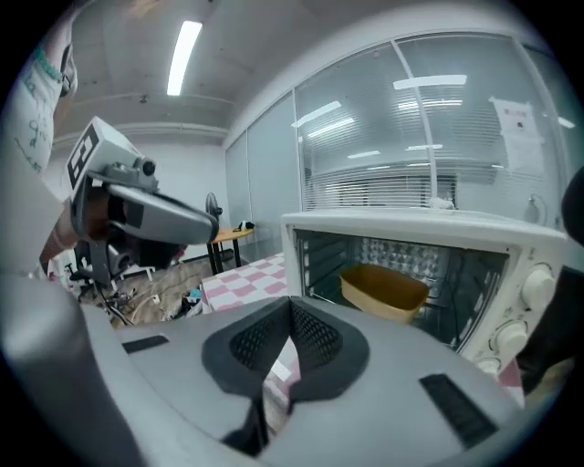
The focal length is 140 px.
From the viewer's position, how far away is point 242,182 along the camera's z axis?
7.555ft

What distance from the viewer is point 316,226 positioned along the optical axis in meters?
0.22

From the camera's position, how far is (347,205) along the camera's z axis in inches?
40.91

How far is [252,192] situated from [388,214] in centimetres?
216.7

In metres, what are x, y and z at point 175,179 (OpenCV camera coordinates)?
(-2.398, -1.074, 2.230)

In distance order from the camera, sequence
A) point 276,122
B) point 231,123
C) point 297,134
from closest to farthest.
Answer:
point 297,134
point 276,122
point 231,123

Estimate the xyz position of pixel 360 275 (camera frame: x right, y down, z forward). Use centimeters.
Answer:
(17.2, 11.0, 31.7)

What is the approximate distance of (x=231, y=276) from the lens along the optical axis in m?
0.57

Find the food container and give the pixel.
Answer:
(384, 286)

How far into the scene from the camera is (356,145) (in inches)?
34.58

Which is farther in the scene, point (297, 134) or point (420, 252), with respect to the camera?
point (297, 134)

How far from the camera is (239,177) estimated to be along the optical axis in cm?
235.5

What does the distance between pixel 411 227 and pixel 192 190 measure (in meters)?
3.38

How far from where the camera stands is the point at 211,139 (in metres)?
2.60

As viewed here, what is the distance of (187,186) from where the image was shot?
241.1 centimetres

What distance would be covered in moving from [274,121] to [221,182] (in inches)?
79.30

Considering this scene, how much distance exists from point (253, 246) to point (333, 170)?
185.1 centimetres

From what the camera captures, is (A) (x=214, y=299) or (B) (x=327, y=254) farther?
(A) (x=214, y=299)
